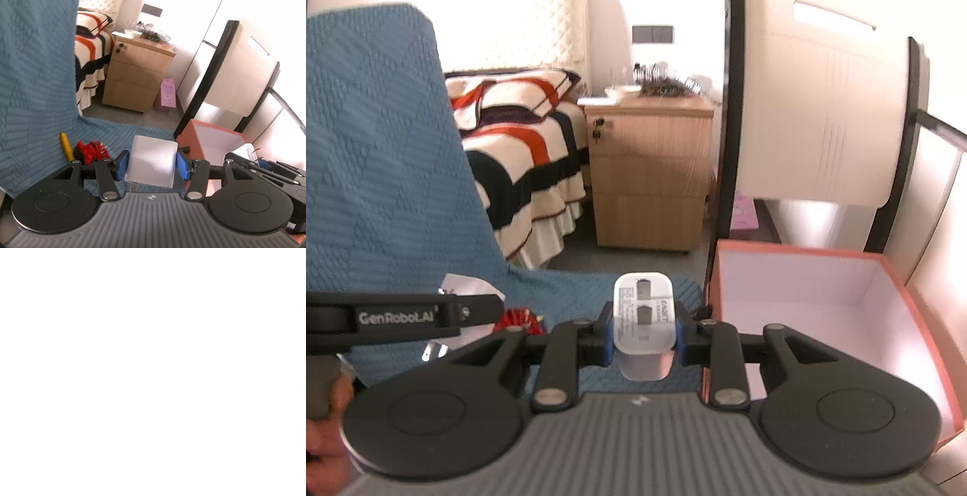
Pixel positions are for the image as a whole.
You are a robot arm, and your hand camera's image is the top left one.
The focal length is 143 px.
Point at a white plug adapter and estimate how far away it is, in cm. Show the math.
Pixel: (152, 162)
Opposite edges: (129, 157), (175, 165)
Size in pixels = √((175 - 129)² + (165 - 157)²) = 47 px
Actual size ≈ 4.4 cm
Distance = focal length · actual size / size in pixels = 143 · 4.4 / 47 = 13.4 cm
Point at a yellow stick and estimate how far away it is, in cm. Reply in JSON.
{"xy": [66, 145], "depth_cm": 37.0}
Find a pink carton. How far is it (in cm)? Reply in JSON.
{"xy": [168, 93], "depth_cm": 146.8}
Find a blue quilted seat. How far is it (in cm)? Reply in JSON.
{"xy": [38, 114], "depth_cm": 23.0}
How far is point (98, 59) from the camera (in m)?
0.825
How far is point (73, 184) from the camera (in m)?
0.061
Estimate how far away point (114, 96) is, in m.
1.182
